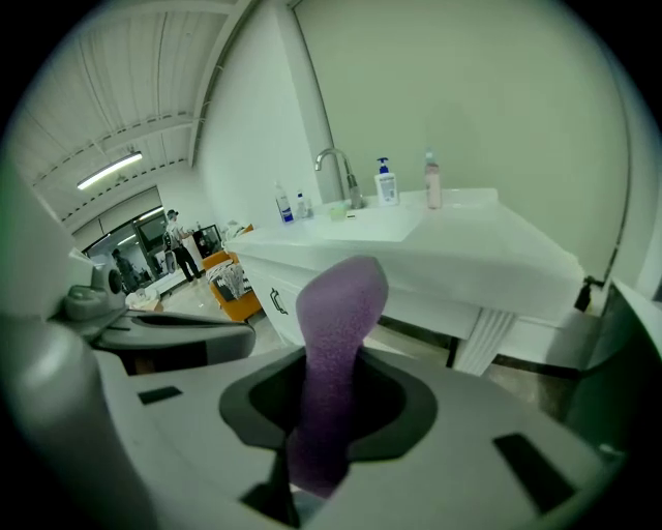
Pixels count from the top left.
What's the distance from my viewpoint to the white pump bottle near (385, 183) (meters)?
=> 0.47
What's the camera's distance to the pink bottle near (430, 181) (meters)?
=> 0.39
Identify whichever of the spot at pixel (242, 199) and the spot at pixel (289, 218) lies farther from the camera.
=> spot at pixel (242, 199)
